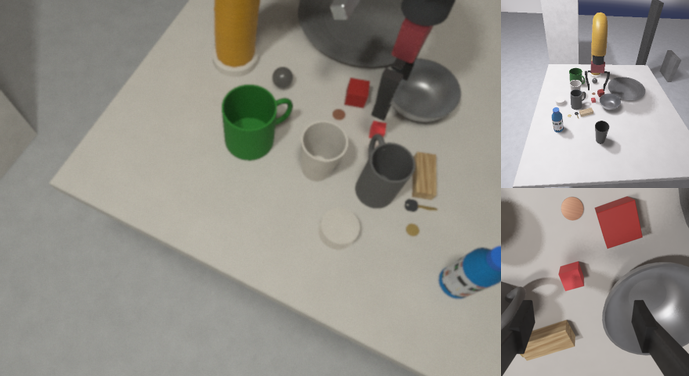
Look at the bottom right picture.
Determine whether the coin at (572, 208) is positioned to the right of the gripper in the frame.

No

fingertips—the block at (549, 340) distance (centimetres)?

That's about 13.2 cm.

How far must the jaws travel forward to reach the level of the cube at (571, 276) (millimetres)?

It's 70 mm.

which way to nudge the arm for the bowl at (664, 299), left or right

right

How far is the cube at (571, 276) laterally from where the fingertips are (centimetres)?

Approximately 1.4 cm to the left.

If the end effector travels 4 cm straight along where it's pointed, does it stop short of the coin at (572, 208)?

Yes

